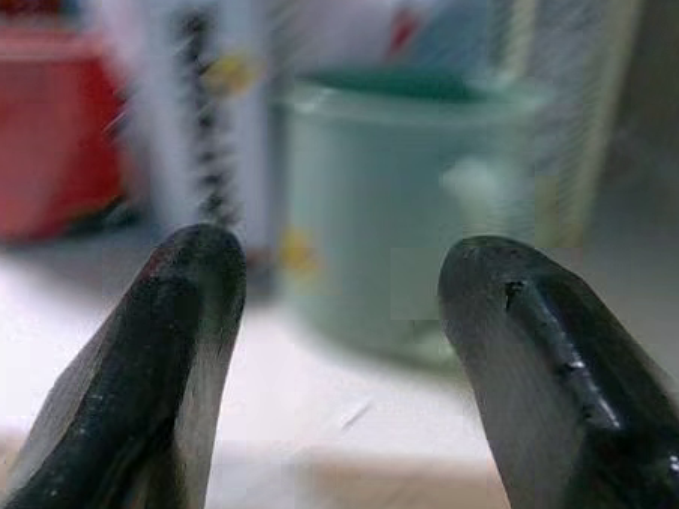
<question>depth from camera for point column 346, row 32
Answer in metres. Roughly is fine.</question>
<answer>Roughly 0.20 m from the viewpoint.</answer>
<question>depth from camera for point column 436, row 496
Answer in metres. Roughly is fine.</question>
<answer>Roughly 0.15 m from the viewpoint.</answer>
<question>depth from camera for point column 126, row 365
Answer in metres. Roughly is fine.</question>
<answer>Roughly 0.06 m from the viewpoint.</answer>
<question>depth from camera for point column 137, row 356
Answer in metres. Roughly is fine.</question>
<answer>Roughly 0.06 m from the viewpoint.</answer>
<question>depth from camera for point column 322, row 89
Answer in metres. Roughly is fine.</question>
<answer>Roughly 0.20 m from the viewpoint.</answer>
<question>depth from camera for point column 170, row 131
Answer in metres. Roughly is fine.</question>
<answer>Roughly 0.20 m from the viewpoint.</answer>
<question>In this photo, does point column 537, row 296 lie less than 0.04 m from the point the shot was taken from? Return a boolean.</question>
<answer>false</answer>
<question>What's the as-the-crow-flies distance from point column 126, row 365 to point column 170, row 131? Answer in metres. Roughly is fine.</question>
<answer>They're about 0.15 m apart.</answer>
